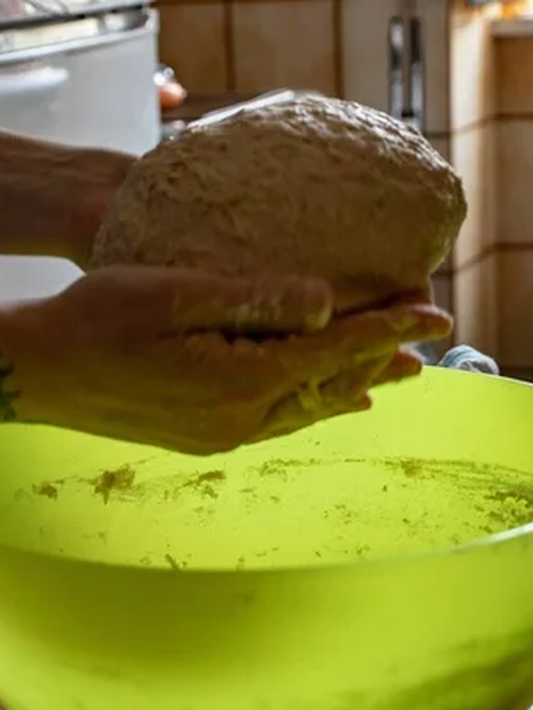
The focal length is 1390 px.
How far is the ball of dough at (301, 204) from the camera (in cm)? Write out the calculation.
Edge pixels: (130, 168), (460, 227)
Actual size ≈ 14.5 cm
Apparent size = sqrt((460 - 130)^2 + (227 - 168)^2) = 335 px
Distance = focal length * actual size / apparent size = 1390 * 14.5 / 335 = 60.2 cm
